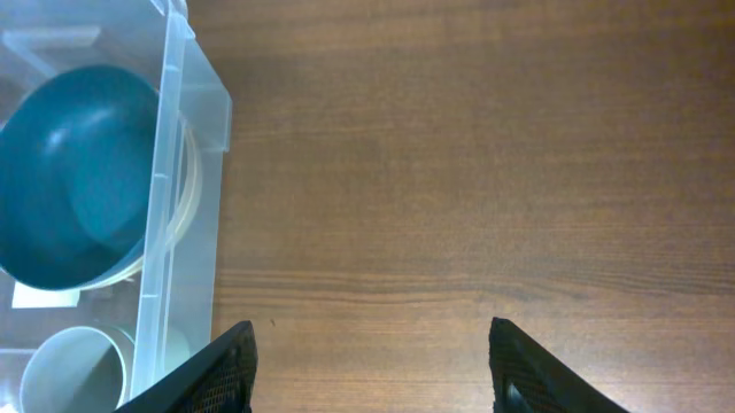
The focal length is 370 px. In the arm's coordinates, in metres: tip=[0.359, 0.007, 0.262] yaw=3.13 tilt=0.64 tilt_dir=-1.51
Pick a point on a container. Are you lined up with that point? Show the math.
Container: pixel (62, 34)
Where the gripper would land, going straight down: (380, 299)
Gap right in the picture: about -0.275 m
Gap up in the picture: about 0.225 m
Picture right, in the arm's axes = (cos(yaw), sin(yaw)) = (cos(3.13), sin(3.13)) = (-1.000, 0.012)
Picture up, in the arm's axes = (-sin(yaw), cos(yaw)) = (-0.012, -1.000)
Move = gap right * picture right + gap up * picture up = -0.275 * (-1.000, 0.012) + 0.225 * (-0.012, -1.000) = (0.272, -0.228) m
New position = tip + move = (0.359, 0.007) + (0.272, -0.228) = (0.631, -0.221) m
Length of the move = sqrt(0.272^2 + (-0.228)^2) = 0.355 m
Lined up (within 0.02 m)? 0.355 >= 0.02, so no
